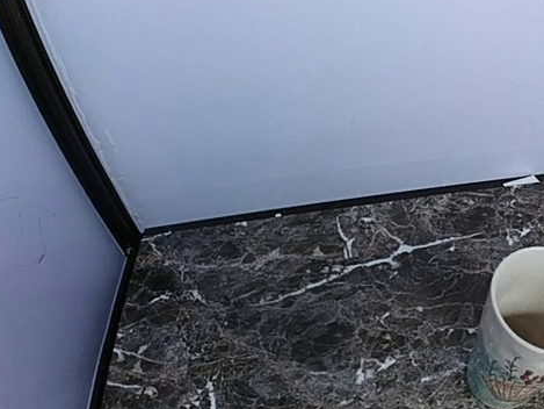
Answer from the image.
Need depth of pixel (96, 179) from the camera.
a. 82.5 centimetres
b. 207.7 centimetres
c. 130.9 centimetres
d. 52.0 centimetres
d. 52.0 centimetres
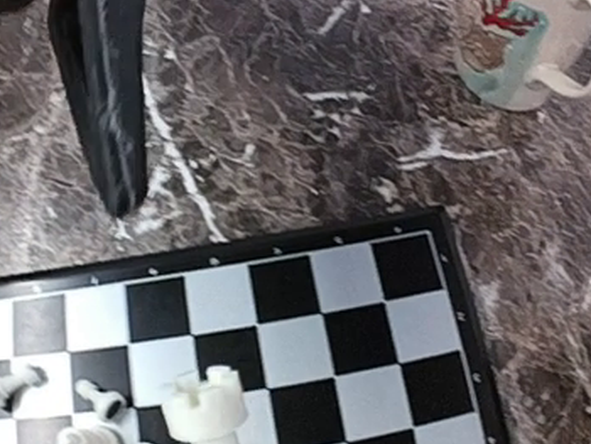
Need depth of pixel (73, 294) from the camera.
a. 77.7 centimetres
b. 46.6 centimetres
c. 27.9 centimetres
c. 27.9 centimetres
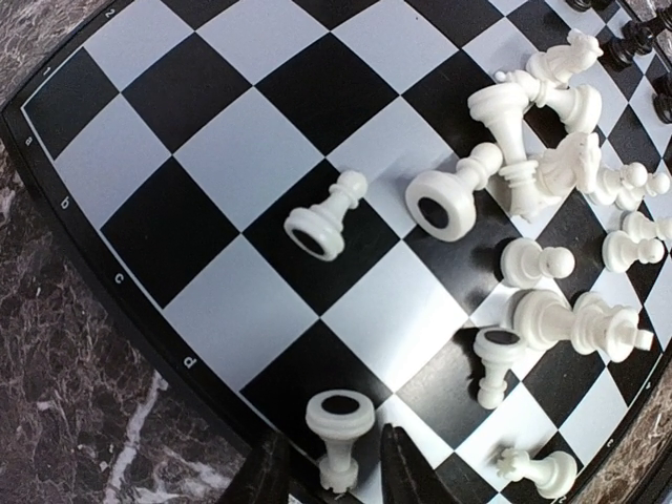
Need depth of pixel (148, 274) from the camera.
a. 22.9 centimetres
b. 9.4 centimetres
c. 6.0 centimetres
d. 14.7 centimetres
b. 9.4 centimetres
